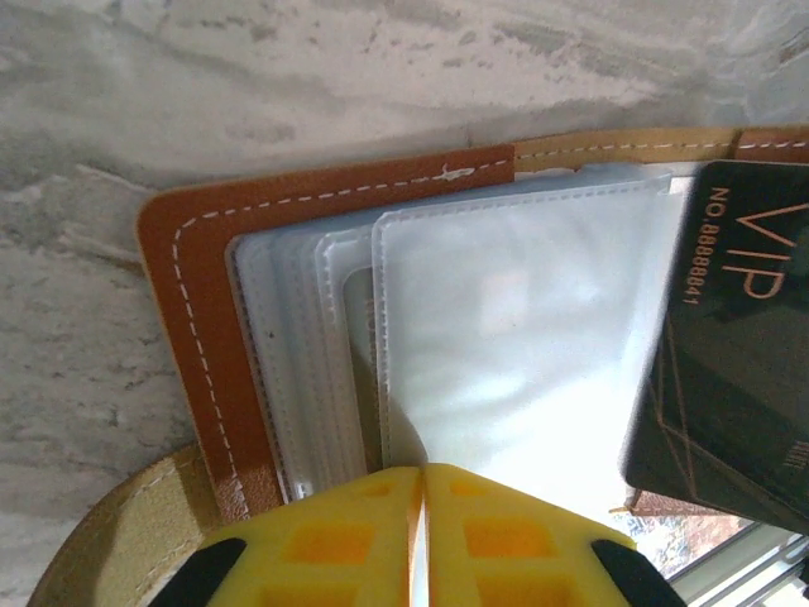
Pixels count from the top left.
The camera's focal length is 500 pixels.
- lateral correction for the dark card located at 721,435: Right by 2.7 inches.
